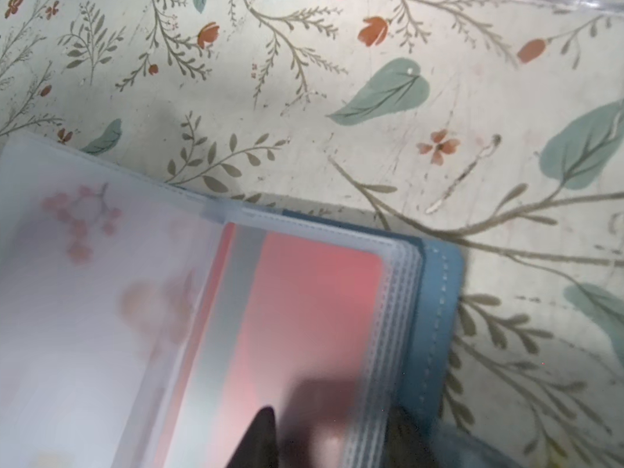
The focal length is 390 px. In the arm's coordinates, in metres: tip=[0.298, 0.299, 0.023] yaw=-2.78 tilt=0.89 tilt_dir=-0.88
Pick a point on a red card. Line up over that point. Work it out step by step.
Red card: at (315, 327)
Where the gripper would land: (330, 430)
Offset right in the image ≈ -0.004 m
Offset up in the image ≈ 0.022 m
Image right, in the arm's axes = (cos(yaw), sin(yaw)) = (cos(-2.78), sin(-2.78)) = (-0.935, -0.354)
Image up, in the arm's axes = (-sin(yaw), cos(yaw)) = (0.354, -0.935)
Move = offset right * image right + offset up * image up = -0.004 * (-0.935, -0.354) + 0.022 * (0.354, -0.935) = (0.012, -0.019) m
New position = tip + move = (0.298, 0.299) + (0.012, -0.019) = (0.310, 0.280) m
Length of the move = sqrt(0.012^2 + (-0.019)^2) = 0.022 m
Already lined up (within 0.02 m)? 0.022 >= 0.02, so no
